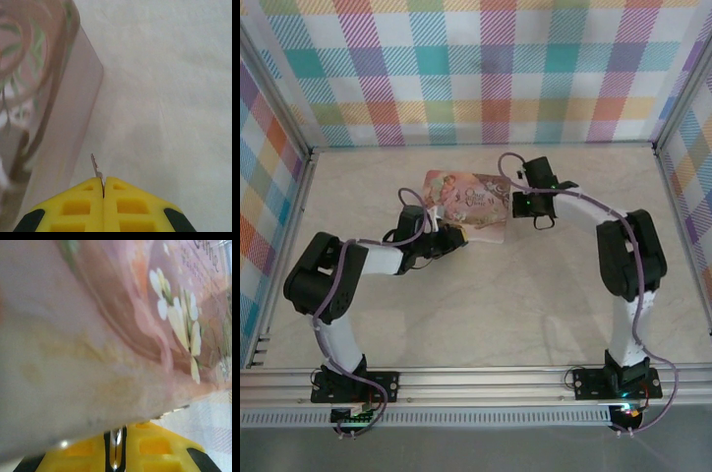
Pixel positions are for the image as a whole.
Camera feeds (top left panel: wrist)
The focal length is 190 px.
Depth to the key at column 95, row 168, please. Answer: approx. 147 mm
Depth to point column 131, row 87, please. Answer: approx. 153 mm
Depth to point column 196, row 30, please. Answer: approx. 151 mm
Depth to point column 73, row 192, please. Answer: approx. 75 mm
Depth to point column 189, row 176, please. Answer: approx. 140 mm
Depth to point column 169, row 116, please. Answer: approx. 147 mm
